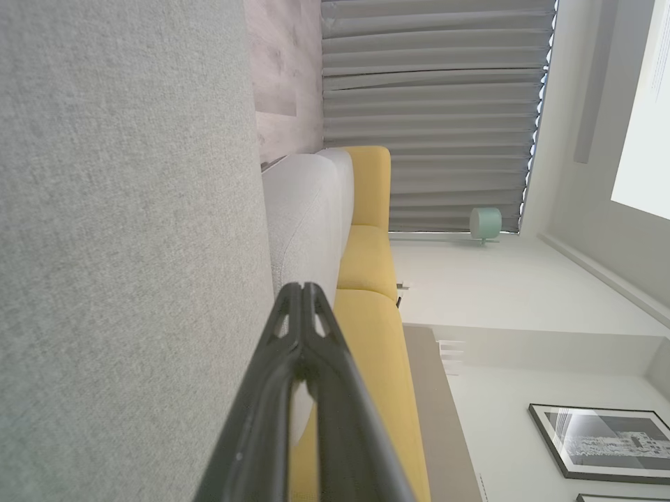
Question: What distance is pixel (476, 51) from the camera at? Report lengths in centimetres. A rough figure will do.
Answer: 330

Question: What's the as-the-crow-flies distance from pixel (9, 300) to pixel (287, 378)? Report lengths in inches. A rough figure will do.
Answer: 4

